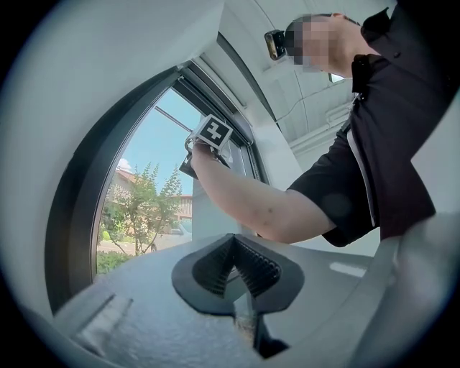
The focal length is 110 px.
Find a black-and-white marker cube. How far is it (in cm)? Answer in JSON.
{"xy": [214, 132], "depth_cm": 22.7}
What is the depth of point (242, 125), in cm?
103.7
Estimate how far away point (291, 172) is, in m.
0.639
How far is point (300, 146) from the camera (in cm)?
185.0
